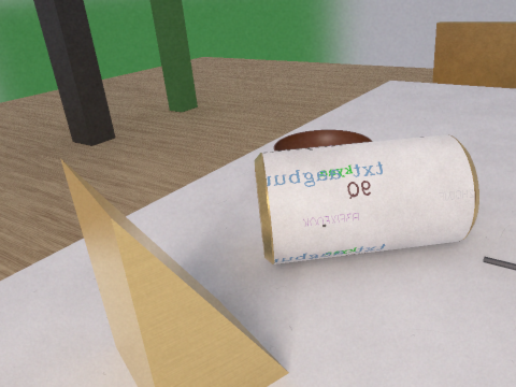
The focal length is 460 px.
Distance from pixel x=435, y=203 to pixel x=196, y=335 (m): 0.15
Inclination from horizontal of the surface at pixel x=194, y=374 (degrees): 90
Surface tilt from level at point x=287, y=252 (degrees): 66
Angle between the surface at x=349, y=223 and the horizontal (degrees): 86
